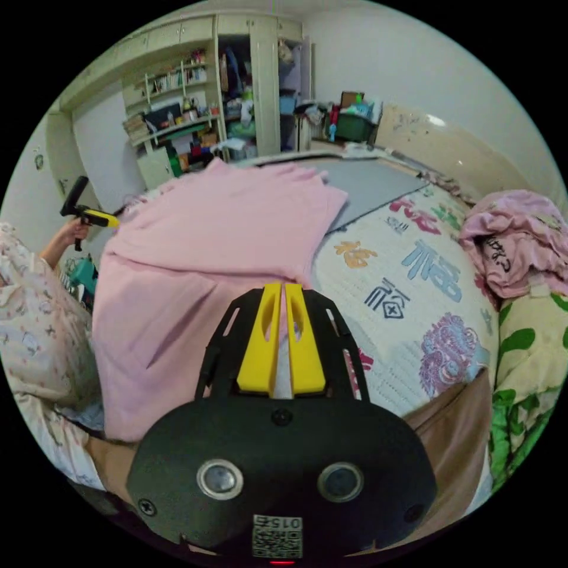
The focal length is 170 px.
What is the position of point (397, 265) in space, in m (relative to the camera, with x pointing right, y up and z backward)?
(0.268, 0.053, -0.343)

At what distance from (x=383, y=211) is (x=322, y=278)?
16.43 inches

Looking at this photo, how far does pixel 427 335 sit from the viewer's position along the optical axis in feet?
0.78

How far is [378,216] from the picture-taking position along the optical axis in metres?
0.48

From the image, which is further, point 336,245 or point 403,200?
point 403,200

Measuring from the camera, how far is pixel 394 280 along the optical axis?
318mm

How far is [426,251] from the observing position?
1.234 feet

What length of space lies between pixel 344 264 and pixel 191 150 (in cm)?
384.1

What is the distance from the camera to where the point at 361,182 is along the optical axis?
67.9 centimetres

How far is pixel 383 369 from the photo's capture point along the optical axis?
0.710ft

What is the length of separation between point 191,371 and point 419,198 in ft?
3.72

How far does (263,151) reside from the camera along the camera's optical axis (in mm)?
2748

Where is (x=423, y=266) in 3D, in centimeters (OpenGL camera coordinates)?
(35.8, 5.6, -34.1)

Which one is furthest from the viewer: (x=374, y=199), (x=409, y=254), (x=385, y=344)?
(x=374, y=199)

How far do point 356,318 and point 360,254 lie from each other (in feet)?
0.56

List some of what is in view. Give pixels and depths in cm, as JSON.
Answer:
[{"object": "cream bedspread", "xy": [414, 278], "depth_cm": 32.0}, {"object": "grey sheet", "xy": [367, 183], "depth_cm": 67.8}]

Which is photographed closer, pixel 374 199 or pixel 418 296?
pixel 418 296

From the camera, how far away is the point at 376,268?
339 millimetres
